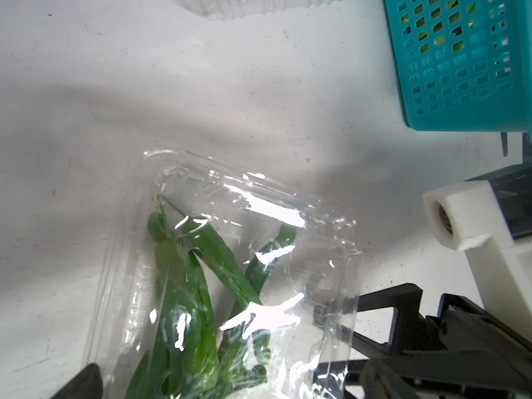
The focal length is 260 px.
In gripper coordinates, the offset from the fingertips to the container at (499, 63) is 21.1 cm to the right, 10.4 cm up and 17.2 cm forward.
